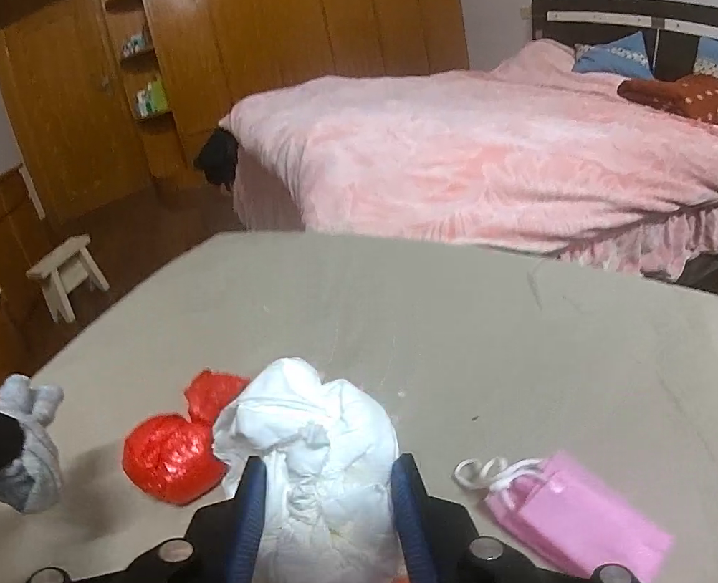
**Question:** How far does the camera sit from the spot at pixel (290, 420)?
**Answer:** ~4.4 inches.

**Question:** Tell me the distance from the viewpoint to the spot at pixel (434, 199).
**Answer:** ~22.9 inches.

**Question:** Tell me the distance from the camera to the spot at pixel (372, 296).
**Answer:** ~13.9 inches.

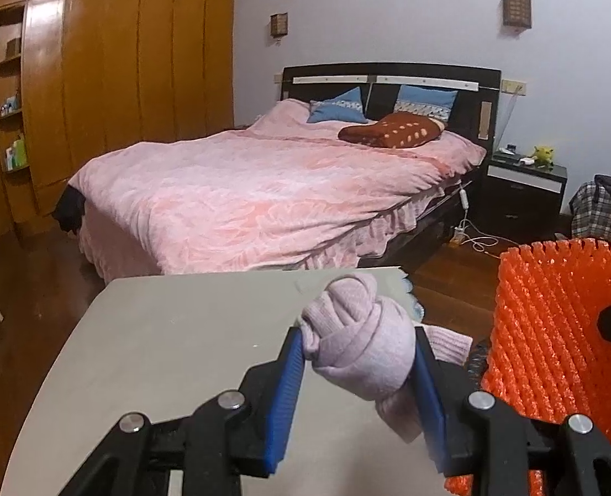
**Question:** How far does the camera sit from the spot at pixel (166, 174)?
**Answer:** ~49.2 inches.

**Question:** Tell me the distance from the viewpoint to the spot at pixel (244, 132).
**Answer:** ~88.9 inches.

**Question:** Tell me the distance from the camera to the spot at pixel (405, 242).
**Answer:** ~50.0 inches.

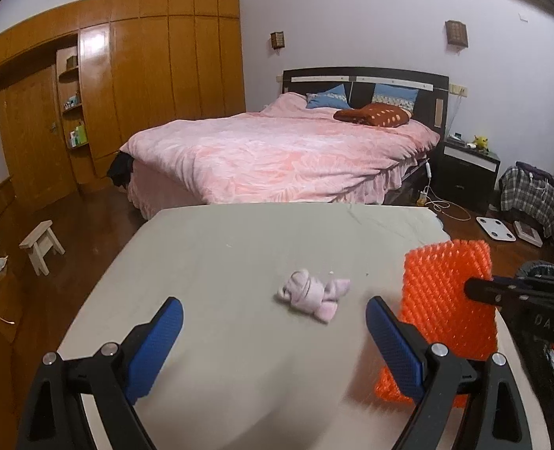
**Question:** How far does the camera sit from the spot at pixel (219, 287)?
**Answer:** ~11.2 inches.

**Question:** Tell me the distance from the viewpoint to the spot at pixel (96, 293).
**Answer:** ~10.6 inches.

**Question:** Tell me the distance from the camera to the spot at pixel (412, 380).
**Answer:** ~2.3 inches.

